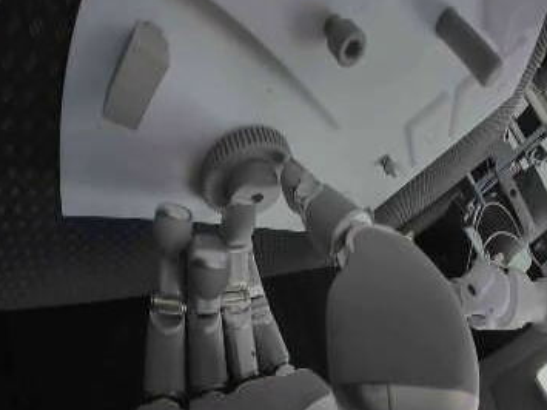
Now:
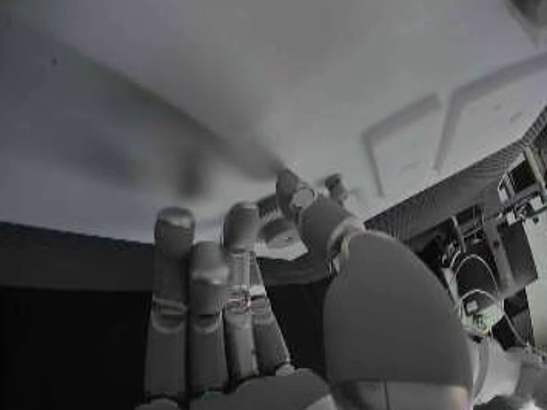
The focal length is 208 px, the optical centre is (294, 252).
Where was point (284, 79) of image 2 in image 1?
[379, 106]
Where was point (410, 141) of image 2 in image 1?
[433, 123]
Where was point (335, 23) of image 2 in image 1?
[404, 78]
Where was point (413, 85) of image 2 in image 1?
[434, 91]
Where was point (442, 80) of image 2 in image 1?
[450, 83]
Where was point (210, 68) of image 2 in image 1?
[355, 105]
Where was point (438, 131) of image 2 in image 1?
[449, 112]
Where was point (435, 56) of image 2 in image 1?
[445, 73]
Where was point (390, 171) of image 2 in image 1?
[420, 145]
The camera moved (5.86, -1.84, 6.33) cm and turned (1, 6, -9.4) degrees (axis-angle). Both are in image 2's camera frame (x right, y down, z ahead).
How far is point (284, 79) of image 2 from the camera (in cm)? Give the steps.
Match in image 1: (379, 106)
Lens distortion: too large to triangulate
Depth by eye ≈ 6.2 cm
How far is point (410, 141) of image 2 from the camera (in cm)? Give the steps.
Match in image 1: (433, 123)
Lens distortion: too large to triangulate
Depth by eye ≈ 12.2 cm
